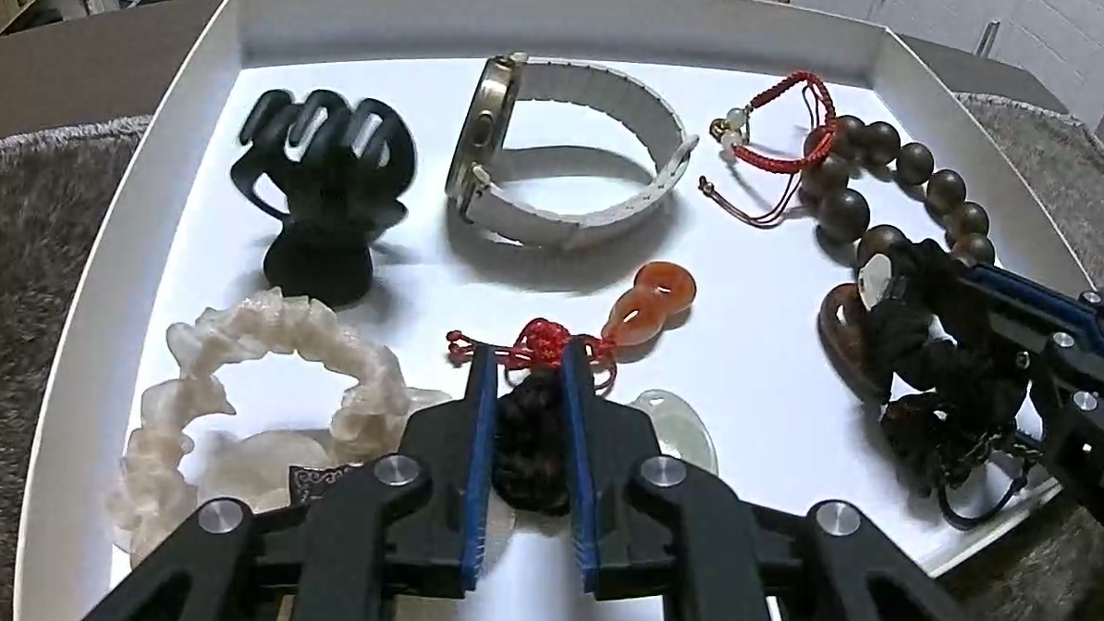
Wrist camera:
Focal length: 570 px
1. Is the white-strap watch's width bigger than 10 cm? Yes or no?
no
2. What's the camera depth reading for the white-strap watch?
15.7 cm
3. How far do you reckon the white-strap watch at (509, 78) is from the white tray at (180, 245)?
11.2 cm
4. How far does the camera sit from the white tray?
15.3 cm
